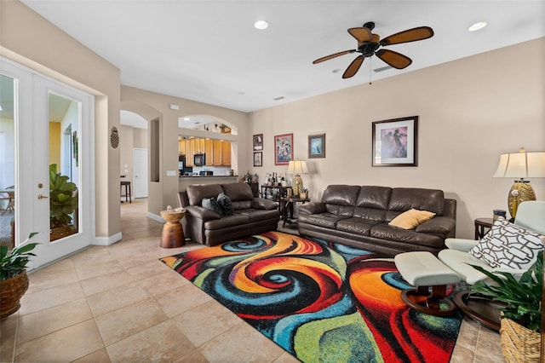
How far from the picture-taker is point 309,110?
5.57m

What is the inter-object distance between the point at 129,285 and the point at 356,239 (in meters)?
2.99

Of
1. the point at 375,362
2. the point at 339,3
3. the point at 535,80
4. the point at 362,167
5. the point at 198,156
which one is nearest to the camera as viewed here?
the point at 375,362

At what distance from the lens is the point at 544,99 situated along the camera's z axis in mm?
3045

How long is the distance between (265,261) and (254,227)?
49.3 inches

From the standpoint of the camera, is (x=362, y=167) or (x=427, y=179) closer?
(x=427, y=179)

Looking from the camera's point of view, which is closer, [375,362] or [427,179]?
[375,362]

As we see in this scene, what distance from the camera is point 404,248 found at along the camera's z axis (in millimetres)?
3270

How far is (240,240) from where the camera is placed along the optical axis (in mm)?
4145

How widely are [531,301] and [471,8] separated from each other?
270 centimetres

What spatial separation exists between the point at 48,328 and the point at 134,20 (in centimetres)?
301

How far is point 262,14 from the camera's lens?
8.53 feet

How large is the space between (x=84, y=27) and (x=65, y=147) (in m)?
1.56

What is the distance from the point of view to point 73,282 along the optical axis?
260 centimetres

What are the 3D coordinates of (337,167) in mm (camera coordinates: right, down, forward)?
(1360, -293, 5137)

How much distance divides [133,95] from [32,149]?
2422mm

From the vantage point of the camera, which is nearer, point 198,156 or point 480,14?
point 480,14

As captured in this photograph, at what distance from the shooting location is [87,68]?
3.37 metres

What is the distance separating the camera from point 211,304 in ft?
7.26

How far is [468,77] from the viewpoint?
141 inches

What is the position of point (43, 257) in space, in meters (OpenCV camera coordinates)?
(-2.79, 0.93, 2.99)

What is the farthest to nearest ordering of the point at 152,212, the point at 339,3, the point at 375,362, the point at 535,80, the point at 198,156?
the point at 198,156
the point at 152,212
the point at 535,80
the point at 339,3
the point at 375,362

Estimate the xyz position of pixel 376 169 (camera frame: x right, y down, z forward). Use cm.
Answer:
(194, -21, 458)
